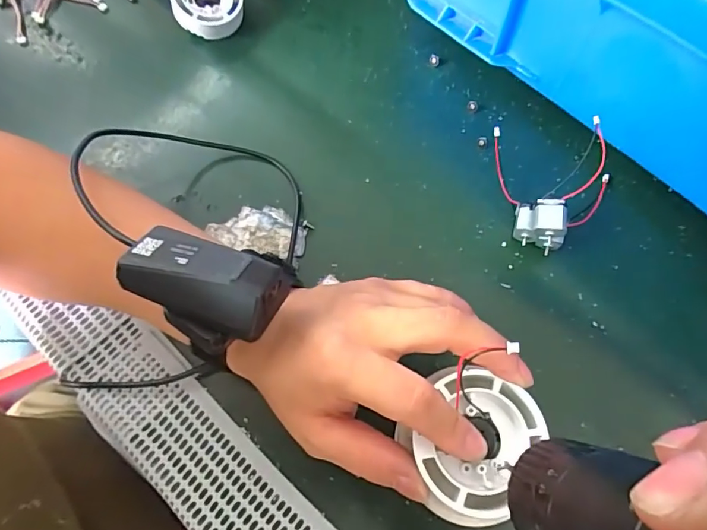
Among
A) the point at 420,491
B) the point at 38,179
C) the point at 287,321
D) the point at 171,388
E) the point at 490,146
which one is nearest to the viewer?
the point at 420,491

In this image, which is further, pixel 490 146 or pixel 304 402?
pixel 490 146

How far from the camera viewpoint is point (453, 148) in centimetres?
33.6

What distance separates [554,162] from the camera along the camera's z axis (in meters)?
0.323

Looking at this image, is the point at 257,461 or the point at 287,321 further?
the point at 257,461

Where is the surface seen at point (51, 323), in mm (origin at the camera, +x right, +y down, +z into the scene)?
(-182, 34, 303)

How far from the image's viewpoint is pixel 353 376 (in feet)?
0.605

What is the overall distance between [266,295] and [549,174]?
0.226 m

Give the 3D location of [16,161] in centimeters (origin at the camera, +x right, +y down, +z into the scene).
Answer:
(-18.0, -5.7, 26.3)

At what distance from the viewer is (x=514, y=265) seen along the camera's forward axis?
30.2 centimetres

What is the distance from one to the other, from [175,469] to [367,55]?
1.038 ft

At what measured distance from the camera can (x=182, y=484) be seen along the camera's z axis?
0.270m

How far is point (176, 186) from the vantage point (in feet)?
1.121

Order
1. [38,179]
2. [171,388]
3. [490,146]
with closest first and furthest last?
[38,179] → [171,388] → [490,146]

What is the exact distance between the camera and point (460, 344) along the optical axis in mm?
189

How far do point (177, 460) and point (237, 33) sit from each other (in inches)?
12.46

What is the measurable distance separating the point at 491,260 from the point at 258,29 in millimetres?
272

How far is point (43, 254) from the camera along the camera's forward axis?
0.866ft

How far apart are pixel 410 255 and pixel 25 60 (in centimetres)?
35.9

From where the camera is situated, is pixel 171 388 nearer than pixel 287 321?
No

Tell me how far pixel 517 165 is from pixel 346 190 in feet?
0.406

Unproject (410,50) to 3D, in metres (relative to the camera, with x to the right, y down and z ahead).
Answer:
(0.047, -0.173, 0.364)

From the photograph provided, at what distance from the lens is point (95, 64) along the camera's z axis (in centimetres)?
39.2
